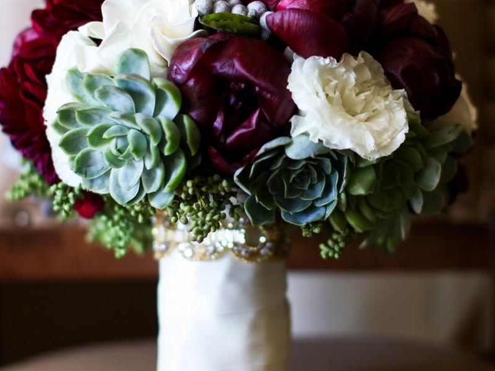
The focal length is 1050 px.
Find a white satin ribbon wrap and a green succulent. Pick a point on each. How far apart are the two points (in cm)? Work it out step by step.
White satin ribbon wrap: at (222, 339), depth ≈ 58.5 cm
Green succulent: at (127, 133), depth ≈ 51.2 cm
Offset in the image plane ≈ 12.3 cm
Depth offset = 58.5 − 51.2 = 7.3 cm
Total distance = √(offset in the image plane² + depth offset²) = √(12.3² + 7.3²) = 14.3 cm
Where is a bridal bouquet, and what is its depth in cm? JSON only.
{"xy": [237, 91], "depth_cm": 51.5}
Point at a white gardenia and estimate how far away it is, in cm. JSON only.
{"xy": [120, 33], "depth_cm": 52.3}
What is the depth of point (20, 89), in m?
0.58
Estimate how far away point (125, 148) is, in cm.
51.4
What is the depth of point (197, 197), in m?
0.52
